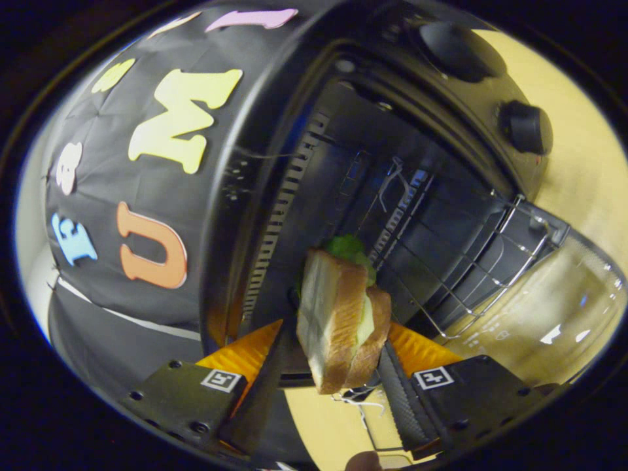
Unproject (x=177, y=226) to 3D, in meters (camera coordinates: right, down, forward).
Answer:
(-0.325, -0.025, 0.422)

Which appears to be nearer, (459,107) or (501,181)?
(459,107)

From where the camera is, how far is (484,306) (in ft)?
0.355

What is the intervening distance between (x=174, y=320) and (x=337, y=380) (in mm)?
742

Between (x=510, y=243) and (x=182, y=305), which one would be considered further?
(x=182, y=305)

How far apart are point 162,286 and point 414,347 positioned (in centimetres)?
68.3

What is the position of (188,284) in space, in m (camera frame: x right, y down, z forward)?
(-0.367, 0.157, 0.513)

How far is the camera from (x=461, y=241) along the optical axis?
0.133 metres

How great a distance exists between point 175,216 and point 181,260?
143mm

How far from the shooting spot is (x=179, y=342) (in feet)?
1.839

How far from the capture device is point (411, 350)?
0.085m

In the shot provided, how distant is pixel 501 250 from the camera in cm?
10.2

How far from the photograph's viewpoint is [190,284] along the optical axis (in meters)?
0.517

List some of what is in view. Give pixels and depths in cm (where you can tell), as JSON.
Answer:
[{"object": "oven", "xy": [364, 163]}, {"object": "sandwich", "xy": [343, 320], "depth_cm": 9.2}, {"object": "rack", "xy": [462, 261]}]

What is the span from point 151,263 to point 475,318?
2.263 ft

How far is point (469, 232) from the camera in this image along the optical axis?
12.7cm

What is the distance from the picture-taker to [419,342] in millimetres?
92

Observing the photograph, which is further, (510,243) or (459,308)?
(459,308)
